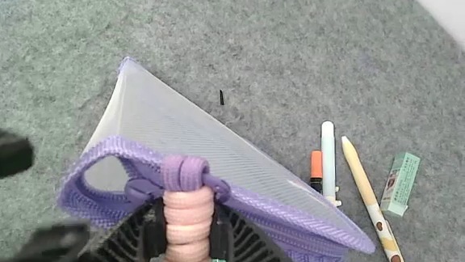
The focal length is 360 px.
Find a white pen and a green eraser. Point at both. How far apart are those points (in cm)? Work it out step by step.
White pen: pixel (328, 158), depth ≈ 33.6 cm
Green eraser: pixel (400, 183), depth ≈ 33.4 cm
Difference in the image plane ≈ 7.0 cm
Depth difference = 33.6 − 33.4 = 0.2 cm
Straight-line distance = √(difference in the image plane² + depth difference²) = √(7.0² + 0.2²) = 7.0 cm
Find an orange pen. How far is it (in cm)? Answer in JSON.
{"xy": [316, 168], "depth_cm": 33.2}
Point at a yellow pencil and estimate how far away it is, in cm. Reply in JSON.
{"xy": [372, 203], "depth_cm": 33.3}
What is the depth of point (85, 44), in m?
0.323
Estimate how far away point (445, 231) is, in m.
0.347
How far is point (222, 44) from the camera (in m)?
0.343
